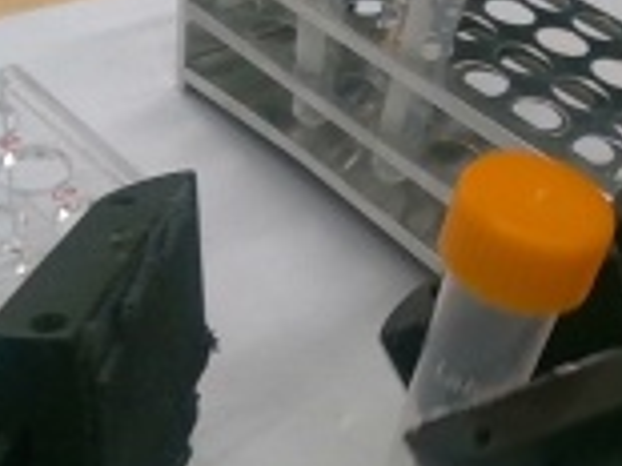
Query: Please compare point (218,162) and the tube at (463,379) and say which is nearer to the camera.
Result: The tube at (463,379).
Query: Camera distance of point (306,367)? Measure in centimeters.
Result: Its depth is about 26.7 centimeters.
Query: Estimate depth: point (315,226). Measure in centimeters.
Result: Approximately 31.7 centimeters.
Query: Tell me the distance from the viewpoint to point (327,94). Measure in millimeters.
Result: Its depth is about 303 millimeters.
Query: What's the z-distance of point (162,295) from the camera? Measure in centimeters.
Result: Its depth is about 9.3 centimeters.
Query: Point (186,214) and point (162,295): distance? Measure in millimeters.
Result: About 16 millimeters apart.
